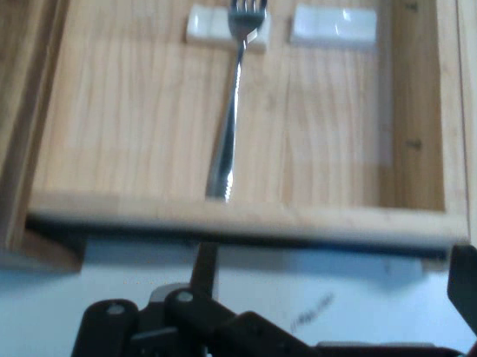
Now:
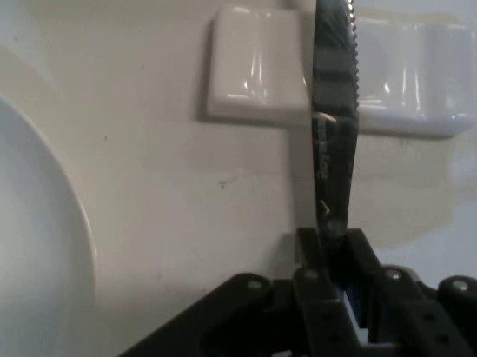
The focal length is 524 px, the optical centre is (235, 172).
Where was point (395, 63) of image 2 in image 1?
out of view
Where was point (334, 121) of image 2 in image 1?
out of view
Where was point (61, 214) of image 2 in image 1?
out of view
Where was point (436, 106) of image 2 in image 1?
out of view
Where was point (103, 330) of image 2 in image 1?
out of view
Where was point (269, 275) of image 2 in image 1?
out of view
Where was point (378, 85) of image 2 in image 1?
out of view
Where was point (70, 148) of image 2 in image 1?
out of view
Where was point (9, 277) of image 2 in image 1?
out of view
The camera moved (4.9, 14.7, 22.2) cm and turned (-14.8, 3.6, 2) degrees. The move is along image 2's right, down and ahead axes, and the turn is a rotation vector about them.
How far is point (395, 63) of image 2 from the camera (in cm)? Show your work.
In image 1: out of view, so can't triangulate
Estimated depth ≈ 20.4 cm
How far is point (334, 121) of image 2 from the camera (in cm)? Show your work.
In image 1: out of view, so can't triangulate
Estimated depth ≈ 17.9 cm
